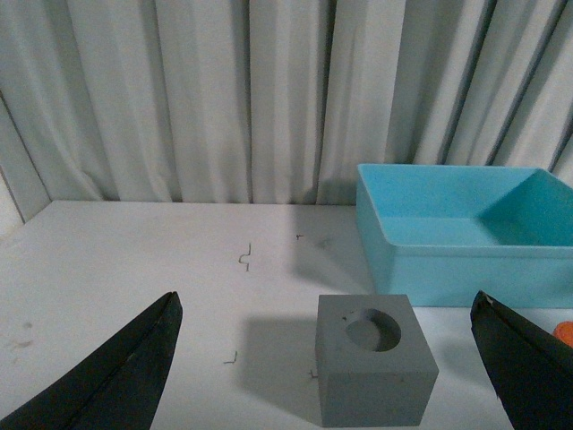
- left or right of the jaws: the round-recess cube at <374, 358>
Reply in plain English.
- Relative to the end effector, the round-recess cube at <374, 358> falls on the right.
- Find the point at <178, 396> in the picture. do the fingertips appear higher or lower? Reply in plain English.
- The fingertips are higher in the picture.
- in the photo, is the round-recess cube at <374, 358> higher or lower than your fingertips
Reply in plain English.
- In the photo, the round-recess cube at <374, 358> appears lower than the fingertips.
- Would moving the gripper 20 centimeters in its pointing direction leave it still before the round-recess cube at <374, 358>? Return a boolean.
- false
